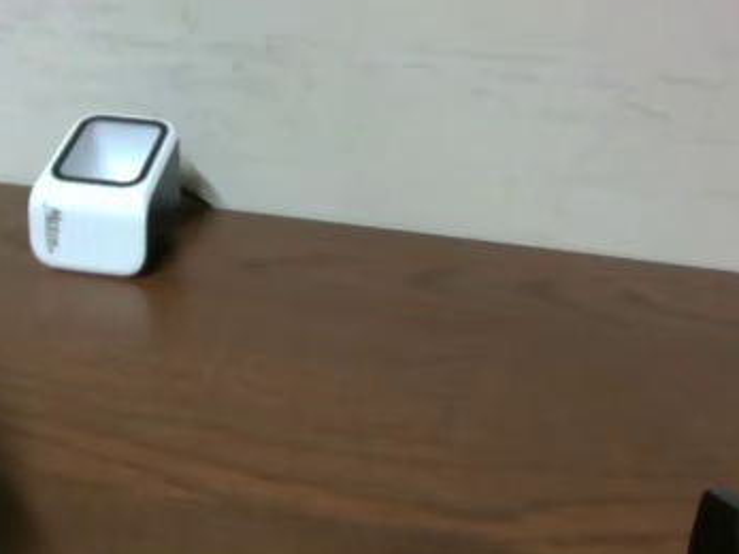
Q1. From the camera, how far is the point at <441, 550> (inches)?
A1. 11.8 in

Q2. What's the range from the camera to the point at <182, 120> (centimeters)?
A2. 58.0 cm

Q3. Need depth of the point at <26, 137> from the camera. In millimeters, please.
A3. 602 mm

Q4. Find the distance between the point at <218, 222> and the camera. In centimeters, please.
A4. 58.7 cm

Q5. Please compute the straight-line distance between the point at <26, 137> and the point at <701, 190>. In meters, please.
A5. 0.568 m

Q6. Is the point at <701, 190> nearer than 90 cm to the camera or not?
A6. yes

